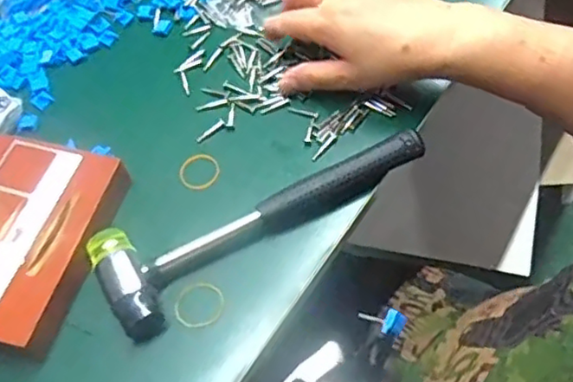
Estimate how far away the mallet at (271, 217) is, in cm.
44.0
